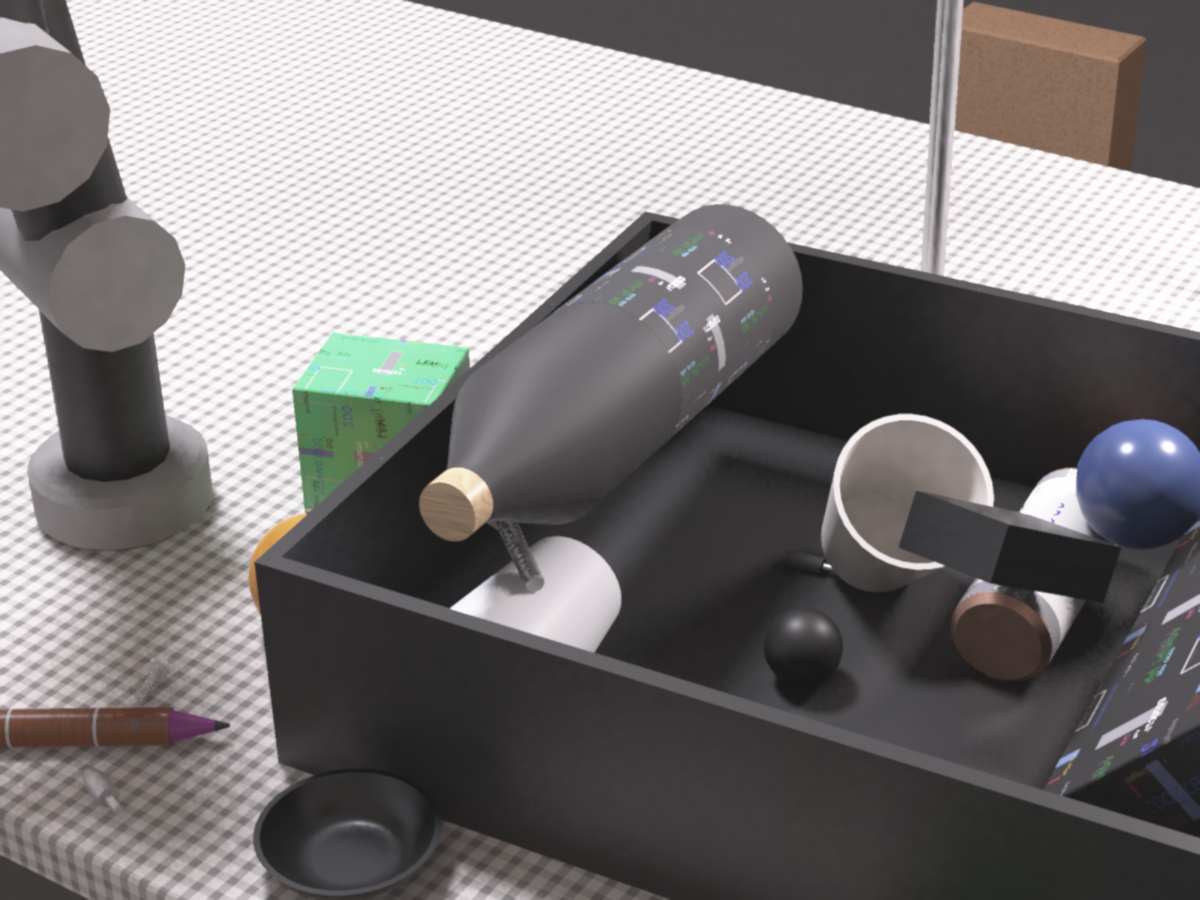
What distance separates the bowl @ (347,833) from the camera?
A) 227.9 cm B) 156.9 cm C) 108.1 cm
=> C)
Along the viewing direction, how far away is the surface at (1067,526)?
A) 67.1 cm B) 119.4 cm
=> B)
Find the distance between the surface at (1126,506) and the camera.
A) 245.6 cm B) 116.0 cm
=> B)
